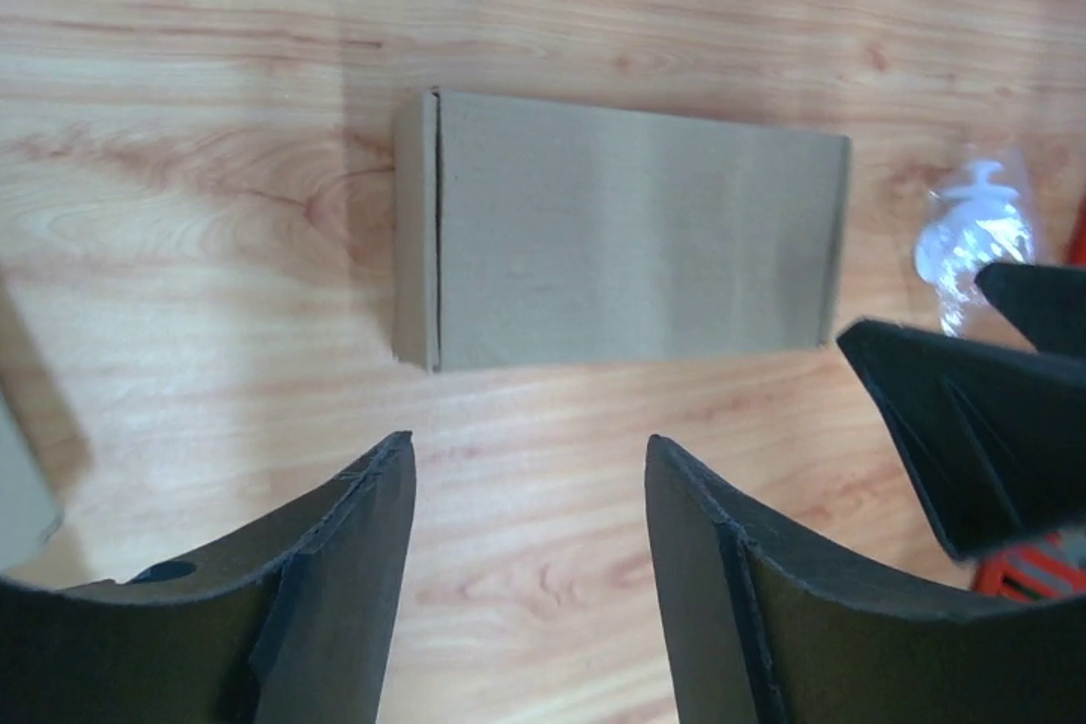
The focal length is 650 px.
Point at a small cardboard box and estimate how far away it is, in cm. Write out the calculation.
Pixel: (619, 234)
Edge pixels: (622, 110), (622, 359)
Size in pixels = 359 − 110 = 249 px
True size ≈ 8.9 cm
Distance = focal length × true size ÷ size in pixels = 650 × 8.9 ÷ 249 = 23.2 cm
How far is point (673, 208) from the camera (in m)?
0.242
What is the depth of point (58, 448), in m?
0.227
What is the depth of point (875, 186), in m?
0.346
